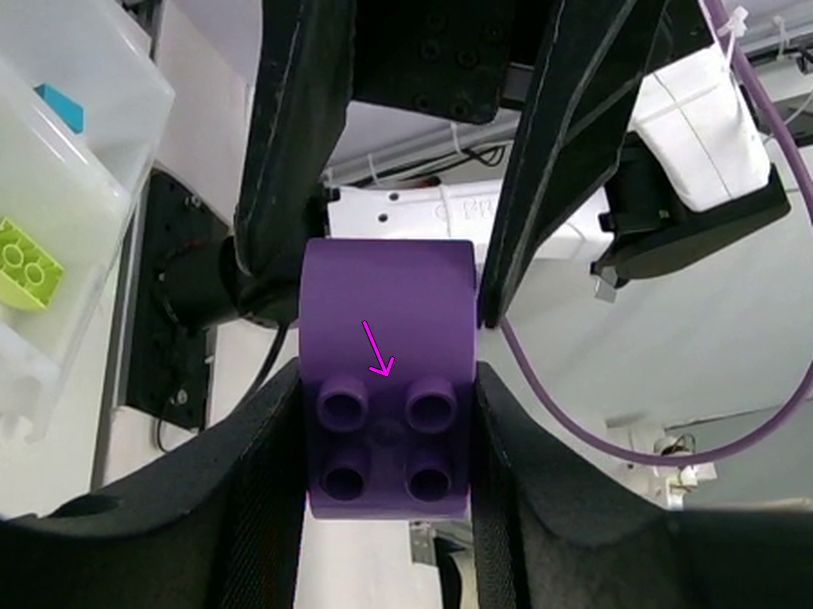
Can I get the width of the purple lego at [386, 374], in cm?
3.0 centimetres
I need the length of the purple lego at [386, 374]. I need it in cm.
5.2 centimetres
